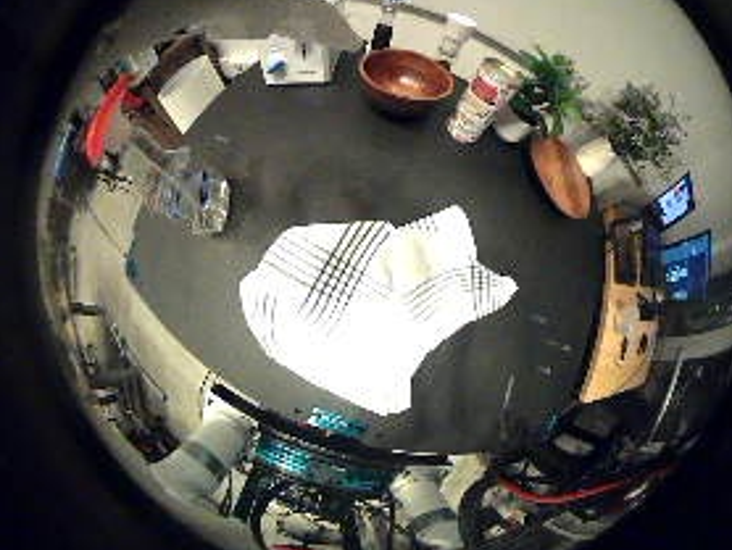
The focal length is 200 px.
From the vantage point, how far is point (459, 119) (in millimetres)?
282

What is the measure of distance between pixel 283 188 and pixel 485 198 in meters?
0.384

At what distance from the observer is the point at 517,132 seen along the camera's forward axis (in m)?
0.280

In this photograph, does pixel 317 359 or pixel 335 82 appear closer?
pixel 317 359

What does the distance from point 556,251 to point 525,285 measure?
0.142 metres

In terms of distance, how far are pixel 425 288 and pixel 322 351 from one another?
0.163 meters

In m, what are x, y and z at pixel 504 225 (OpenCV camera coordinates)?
(0.273, -0.090, 0.325)

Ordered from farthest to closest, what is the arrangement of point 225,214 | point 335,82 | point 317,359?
1. point 335,82
2. point 225,214
3. point 317,359

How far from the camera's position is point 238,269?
303 millimetres

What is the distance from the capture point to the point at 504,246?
0.323 meters

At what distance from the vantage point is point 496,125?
30.6 cm

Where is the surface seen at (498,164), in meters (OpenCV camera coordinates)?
(0.294, -0.238, 0.331)

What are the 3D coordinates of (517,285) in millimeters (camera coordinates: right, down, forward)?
(290, 33, 320)

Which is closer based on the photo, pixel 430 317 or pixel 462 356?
pixel 430 317

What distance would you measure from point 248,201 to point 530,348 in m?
0.607

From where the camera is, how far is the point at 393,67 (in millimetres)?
278

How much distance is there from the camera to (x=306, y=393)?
30.2 centimetres

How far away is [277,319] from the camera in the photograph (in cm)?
25.0

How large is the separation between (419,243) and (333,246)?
4.44 inches

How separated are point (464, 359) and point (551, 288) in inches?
10.15

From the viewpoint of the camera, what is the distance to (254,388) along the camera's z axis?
0.979 ft

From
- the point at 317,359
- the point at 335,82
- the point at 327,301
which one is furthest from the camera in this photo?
the point at 335,82

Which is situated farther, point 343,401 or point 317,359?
point 343,401
